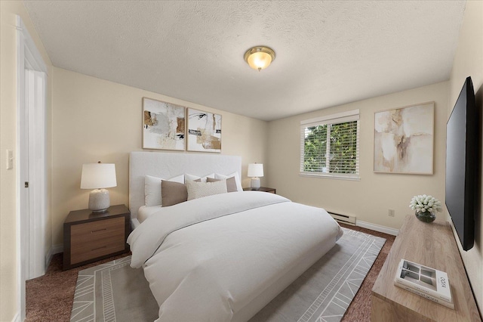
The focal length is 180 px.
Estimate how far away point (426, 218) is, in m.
1.950
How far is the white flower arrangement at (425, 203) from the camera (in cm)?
196.0
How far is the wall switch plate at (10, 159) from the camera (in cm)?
119.6
